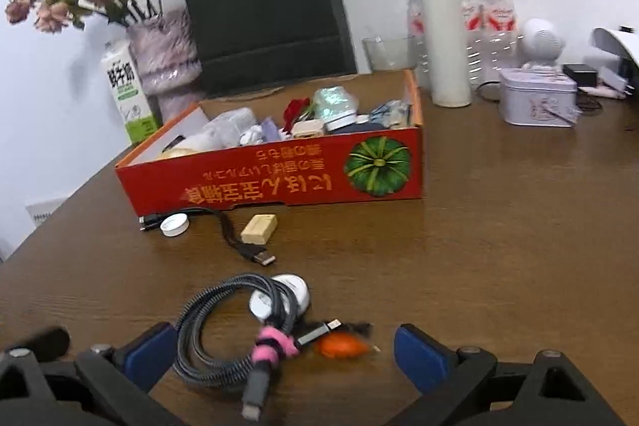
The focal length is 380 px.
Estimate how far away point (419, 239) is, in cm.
28.2
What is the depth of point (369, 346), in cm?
20.6
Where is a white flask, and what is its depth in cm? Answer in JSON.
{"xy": [442, 32], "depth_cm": 43.3}
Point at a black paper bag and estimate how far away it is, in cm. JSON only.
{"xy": [266, 7], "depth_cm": 50.7}
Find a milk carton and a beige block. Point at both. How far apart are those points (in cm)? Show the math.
Milk carton: pixel (125, 98), depth ~ 67.5 cm
Beige block: pixel (259, 227), depth ~ 32.6 cm
Gap in the image plane ~ 41.2 cm
Depth gap = 67.5 - 32.6 = 34.9 cm
Straight-line distance = sqrt(gap in the image plane**2 + depth gap**2) = sqrt(41.2**2 + 34.9**2) = 54.0 cm
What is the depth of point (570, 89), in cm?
35.1
